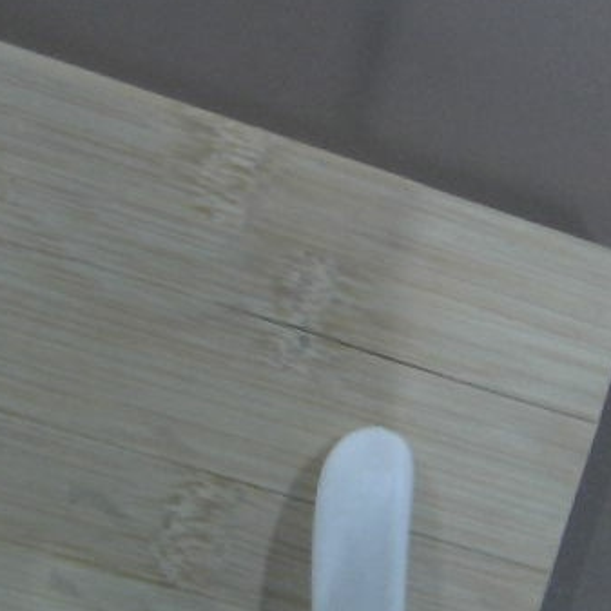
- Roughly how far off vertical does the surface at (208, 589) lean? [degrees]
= 89
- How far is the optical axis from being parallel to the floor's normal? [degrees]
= 8
